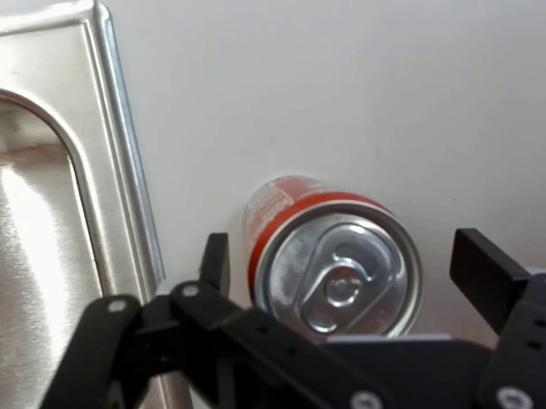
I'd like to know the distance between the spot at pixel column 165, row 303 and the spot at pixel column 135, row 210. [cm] Measured point to point, the spot at pixel column 165, row 303 and the spot at pixel column 135, row 210 are 11.8 cm apart.
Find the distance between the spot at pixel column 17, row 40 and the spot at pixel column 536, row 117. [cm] Measured in 3D, the distance from the spot at pixel column 17, row 40 to the spot at pixel column 536, row 117 is 28.0 cm.
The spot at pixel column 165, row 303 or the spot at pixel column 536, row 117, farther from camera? Of the spot at pixel column 165, row 303 and the spot at pixel column 536, row 117, the one sitting further away is the spot at pixel column 536, row 117.
